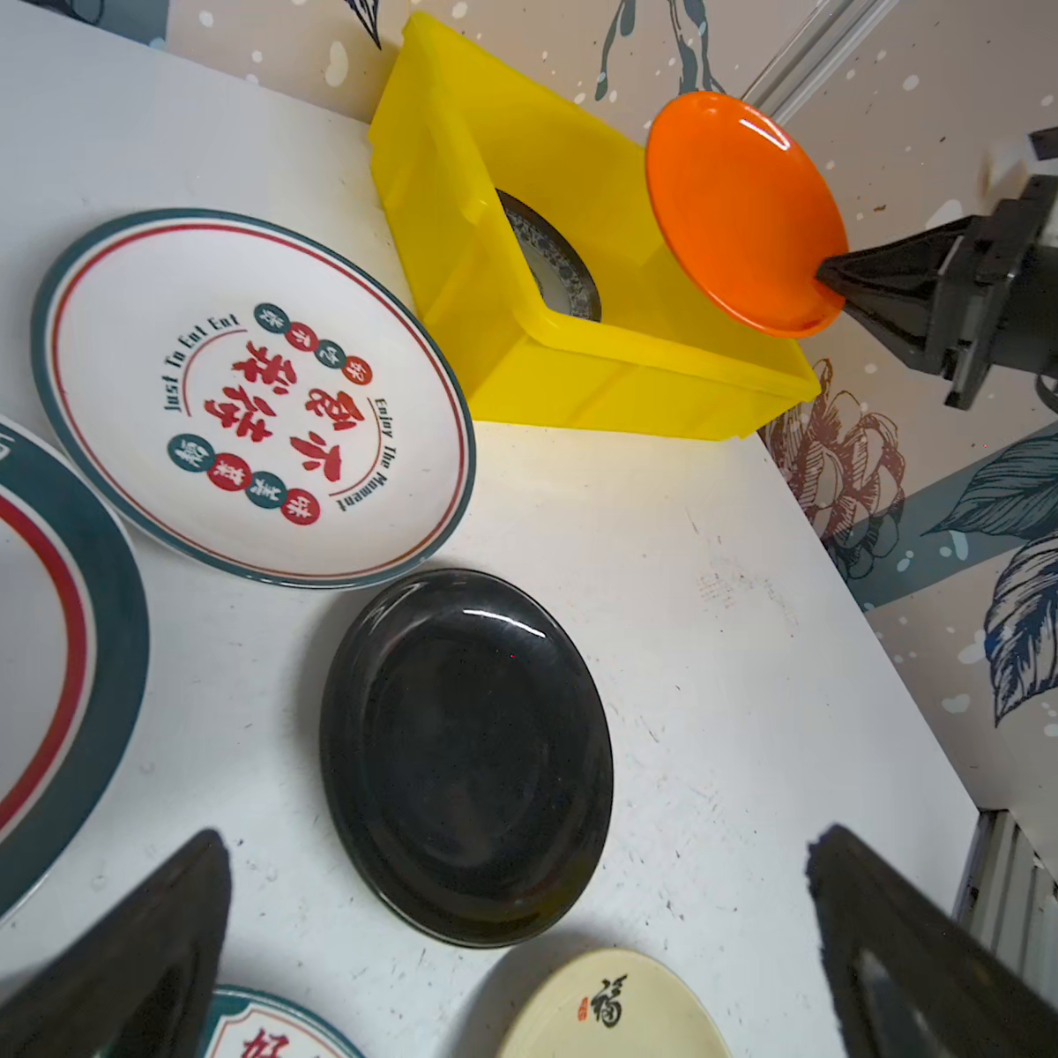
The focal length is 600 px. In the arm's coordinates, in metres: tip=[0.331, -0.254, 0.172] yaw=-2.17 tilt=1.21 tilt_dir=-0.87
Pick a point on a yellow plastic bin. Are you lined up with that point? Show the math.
Yellow plastic bin: at (677, 372)
Going straight down, the gripper lands at: (232, 943)
Offset right in the image ≈ 0.185 m
Offset up in the image ≈ 0.303 m
Image right, in the arm's axes = (cos(yaw), sin(yaw)) = (cos(-2.17), sin(-2.17)) = (-0.564, -0.826)
Image up, in the arm's axes = (-sin(yaw), cos(yaw)) = (0.826, -0.564)
Move = offset right · image right + offset up · image up = 0.185 · (-0.564, -0.826) + 0.303 · (0.826, -0.564) = (0.146, -0.324) m
New position = tip + move = (0.331, -0.254) + (0.146, -0.324) = (0.477, -0.578) m
Length of the move = √(0.146² + (-0.324)²) = 0.355 m
Lined up (within 0.02 m)? 0.355 ≥ 0.02, so no
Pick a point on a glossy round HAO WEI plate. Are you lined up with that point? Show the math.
Glossy round HAO WEI plate: at (465, 736)
Going straight down, the gripper lands at: (232, 943)
Offset right in the image ≈ 0.082 m
Offset up in the image ≈ 0.078 m
Image right, in the arm's axes = (cos(yaw), sin(yaw)) = (cos(-2.17), sin(-2.17)) = (-0.564, -0.826)
Image up, in the arm's axes = (-sin(yaw), cos(yaw)) = (0.826, -0.564)
Move = offset right · image right + offset up · image up = 0.082 · (-0.564, -0.826) + 0.078 · (0.826, -0.564) = (0.018, -0.112) m
New position = tip + move = (0.331, -0.254) + (0.018, -0.112) = (0.349, -0.366) m
Length of the move = √(0.018² + (-0.112)²) = 0.113 m
Lined up (within 0.02 m)? 0.113 ≥ 0.02, so no
